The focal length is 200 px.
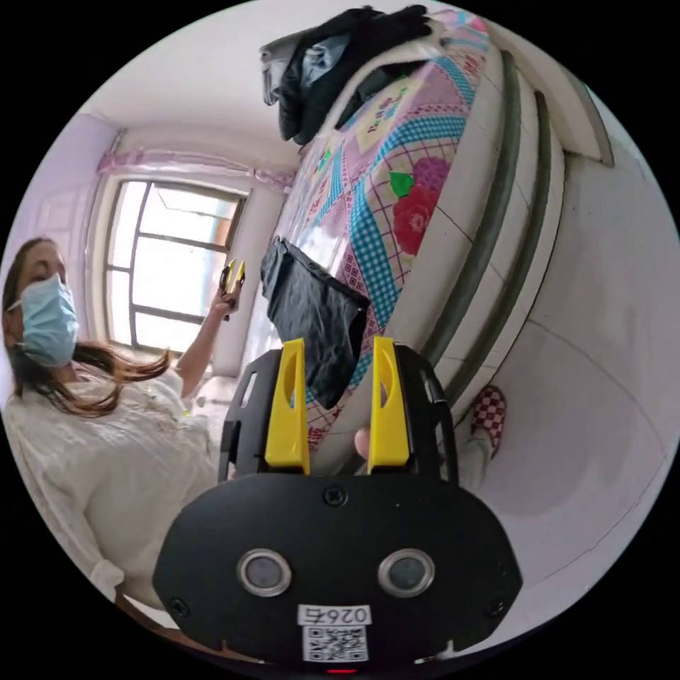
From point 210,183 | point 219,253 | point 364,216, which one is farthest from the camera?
point 219,253

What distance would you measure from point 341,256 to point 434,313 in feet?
0.628

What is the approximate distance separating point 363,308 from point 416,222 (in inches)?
5.39

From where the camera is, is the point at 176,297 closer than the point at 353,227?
No

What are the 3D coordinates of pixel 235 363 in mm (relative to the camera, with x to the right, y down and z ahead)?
(-1248, 208, 2176)

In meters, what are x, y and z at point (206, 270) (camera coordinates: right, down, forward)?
(-1.442, -0.799, 1.783)

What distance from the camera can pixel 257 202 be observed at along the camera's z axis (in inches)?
56.99

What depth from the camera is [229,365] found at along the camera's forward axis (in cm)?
215.8

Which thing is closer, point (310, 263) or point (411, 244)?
point (411, 244)

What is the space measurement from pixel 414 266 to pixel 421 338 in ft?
0.461

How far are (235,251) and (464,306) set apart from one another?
6.422 feet

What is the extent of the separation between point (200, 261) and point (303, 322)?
2.184 metres

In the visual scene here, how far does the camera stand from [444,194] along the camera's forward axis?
215mm

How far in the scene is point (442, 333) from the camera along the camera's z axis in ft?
1.054

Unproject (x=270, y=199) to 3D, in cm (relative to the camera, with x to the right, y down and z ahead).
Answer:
(-63.7, -131.8, 147.1)

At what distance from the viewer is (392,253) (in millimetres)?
230

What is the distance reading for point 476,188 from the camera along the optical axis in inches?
8.73

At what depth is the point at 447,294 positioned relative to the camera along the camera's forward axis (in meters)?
0.310

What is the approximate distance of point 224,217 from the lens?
160.5 cm

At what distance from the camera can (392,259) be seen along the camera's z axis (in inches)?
9.20

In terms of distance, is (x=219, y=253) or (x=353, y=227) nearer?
(x=353, y=227)

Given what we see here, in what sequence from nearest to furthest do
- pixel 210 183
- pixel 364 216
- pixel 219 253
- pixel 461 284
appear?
pixel 364 216, pixel 461 284, pixel 210 183, pixel 219 253

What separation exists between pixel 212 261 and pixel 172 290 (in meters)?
0.596
